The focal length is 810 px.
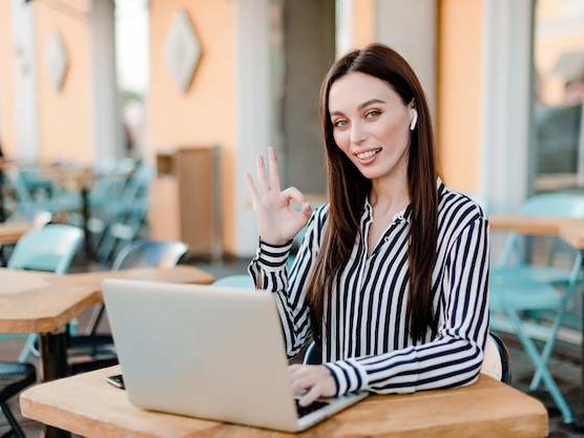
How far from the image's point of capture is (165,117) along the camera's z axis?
9348 millimetres

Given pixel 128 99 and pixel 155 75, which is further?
pixel 128 99

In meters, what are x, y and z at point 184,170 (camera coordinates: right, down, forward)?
(-1.07, -0.48, 8.08)

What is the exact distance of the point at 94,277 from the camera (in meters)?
3.10

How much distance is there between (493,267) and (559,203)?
1.75ft

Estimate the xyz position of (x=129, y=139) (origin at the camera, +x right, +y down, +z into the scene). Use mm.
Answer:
(-2289, -1126, 11499)

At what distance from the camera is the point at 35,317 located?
94.0 inches

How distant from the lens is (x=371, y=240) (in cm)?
186

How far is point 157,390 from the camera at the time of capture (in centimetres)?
139

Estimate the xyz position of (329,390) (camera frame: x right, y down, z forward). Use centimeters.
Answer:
(7, 30, 142)

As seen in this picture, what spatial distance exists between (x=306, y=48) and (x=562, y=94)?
12.9ft

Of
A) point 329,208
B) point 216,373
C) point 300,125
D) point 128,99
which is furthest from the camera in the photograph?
point 128,99

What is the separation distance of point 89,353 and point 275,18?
5.54 meters

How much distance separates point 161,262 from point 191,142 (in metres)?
5.52

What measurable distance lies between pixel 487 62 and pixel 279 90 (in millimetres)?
3440

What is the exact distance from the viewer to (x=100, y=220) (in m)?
10.3

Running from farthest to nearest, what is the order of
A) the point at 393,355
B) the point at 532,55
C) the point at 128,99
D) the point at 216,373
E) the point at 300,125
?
the point at 128,99 > the point at 300,125 > the point at 532,55 > the point at 393,355 > the point at 216,373

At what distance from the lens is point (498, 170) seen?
516 cm

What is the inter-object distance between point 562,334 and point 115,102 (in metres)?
7.89

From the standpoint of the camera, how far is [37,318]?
7.81 ft

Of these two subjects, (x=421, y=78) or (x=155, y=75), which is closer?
(x=421, y=78)

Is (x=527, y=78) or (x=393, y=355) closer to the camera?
(x=393, y=355)

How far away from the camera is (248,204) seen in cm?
424
